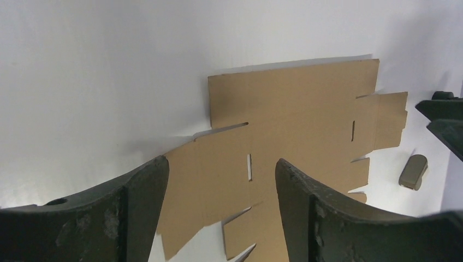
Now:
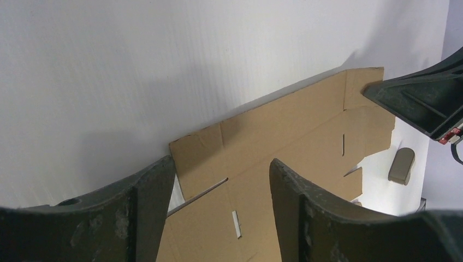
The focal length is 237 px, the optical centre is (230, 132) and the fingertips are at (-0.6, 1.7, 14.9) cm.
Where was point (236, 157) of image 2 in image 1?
[257, 106]
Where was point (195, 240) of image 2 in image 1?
[215, 167]
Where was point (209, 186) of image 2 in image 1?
[232, 123]
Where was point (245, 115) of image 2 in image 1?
[271, 72]
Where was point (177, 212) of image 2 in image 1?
[205, 136]
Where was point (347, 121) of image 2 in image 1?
[359, 109]
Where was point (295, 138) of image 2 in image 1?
[308, 108]
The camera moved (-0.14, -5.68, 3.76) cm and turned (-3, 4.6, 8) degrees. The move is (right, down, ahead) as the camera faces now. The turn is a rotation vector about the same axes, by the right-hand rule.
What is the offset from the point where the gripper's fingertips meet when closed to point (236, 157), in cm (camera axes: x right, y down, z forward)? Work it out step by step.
In image 1: (257, 106)
Lens distortion: small
With the camera's turn undone = (257, 106) rotated by (3, -4.6, -8) degrees = (233, 91)
Disparity in y = 91 - 157 = -66 px
Pixels from centre = 91 - 132 = -41 px
Depth = (focal length * move down - pixels from centre * move ahead) / disparity = (237 * (-5.68) - (-41) * 3.76) / (-66) = (-1346.16 - (-154.16)) / (-66) = -1192 / (-66) = 18.1 cm
Right of the camera = (x - centre x) * depth / focal length = (236 - 230) * 18.1 / 237 = 0.5 cm
Down from the camera = (y - centre y) * depth / focal length = (157 - 132) * 18.1 / 237 = 1.9 cm
Offset = (right, down, depth) - fingertips = (0.5, 1.9, 18.1) - (-0.6, 1.7, 14.9) = (1.1, 0.2, 3.2) cm
Is that point where the fingertips would close? no
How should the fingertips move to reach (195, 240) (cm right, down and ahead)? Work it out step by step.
In image 1: (215, 167)
Lens distortion: small
With the camera's turn undone = (215, 167) rotated by (3, -4.6, -8) degrees = (200, 158)
Disparity in y = 158 - 240 = -82 px
Pixels from centre = 158 - 132 = 26 px
Depth = (focal length * move down - pixels from centre * move ahead) / disparity = (237 * (-5.68) - 26 * 3.76) / (-82) = (-1346.16 - 97.76) / (-82) = -1443.92 / (-82) = 17.6 cm
Right of the camera ≈ -2.7 cm
Down from the camera ≈ 8.2 cm
Offset = (right, down, depth) - fingertips = (-2.7, 8.2, 17.6) - (-0.6, 1.7, 14.9) = (-2.1, 6.5, 2.7) cm
Is that point where the fingertips would close? no
